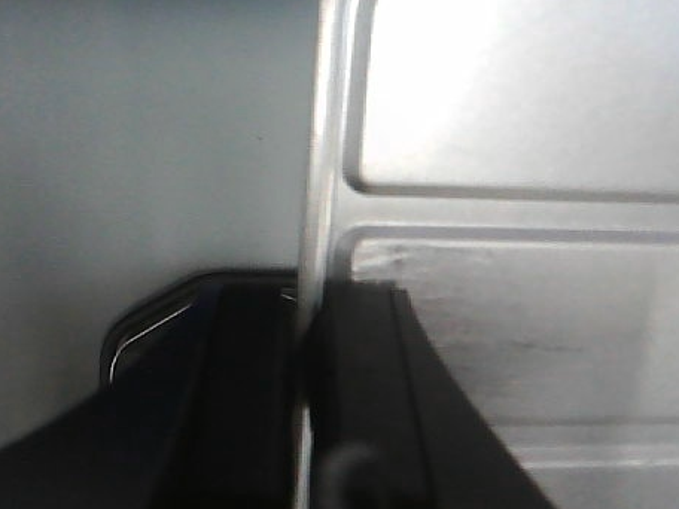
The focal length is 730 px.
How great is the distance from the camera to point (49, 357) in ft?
3.132

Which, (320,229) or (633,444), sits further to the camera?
(633,444)

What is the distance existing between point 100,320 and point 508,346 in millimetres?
881

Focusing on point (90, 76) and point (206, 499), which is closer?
point (206, 499)

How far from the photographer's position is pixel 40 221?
0.909 m

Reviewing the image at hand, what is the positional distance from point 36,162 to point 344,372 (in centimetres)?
89.9

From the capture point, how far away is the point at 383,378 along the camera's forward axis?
0.091 metres

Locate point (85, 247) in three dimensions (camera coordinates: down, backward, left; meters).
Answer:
(-0.008, -0.926, 0.324)

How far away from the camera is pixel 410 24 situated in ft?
0.415

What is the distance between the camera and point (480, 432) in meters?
0.082

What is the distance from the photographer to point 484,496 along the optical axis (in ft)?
0.233

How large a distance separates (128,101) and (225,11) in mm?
169

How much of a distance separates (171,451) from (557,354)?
104 millimetres

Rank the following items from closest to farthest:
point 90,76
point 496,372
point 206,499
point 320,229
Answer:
1. point 206,499
2. point 320,229
3. point 496,372
4. point 90,76

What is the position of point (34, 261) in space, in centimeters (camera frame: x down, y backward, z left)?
(0.9, -91.9, 38.6)

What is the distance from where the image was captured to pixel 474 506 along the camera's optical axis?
0.227ft

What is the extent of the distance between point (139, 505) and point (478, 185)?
0.311ft

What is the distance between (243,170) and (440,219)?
0.833 meters

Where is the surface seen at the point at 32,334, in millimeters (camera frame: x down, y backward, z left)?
(102, -941, 395)

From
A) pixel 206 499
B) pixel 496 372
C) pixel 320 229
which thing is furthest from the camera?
pixel 496 372

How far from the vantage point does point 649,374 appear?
0.534 feet

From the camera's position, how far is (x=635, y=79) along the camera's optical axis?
138 mm
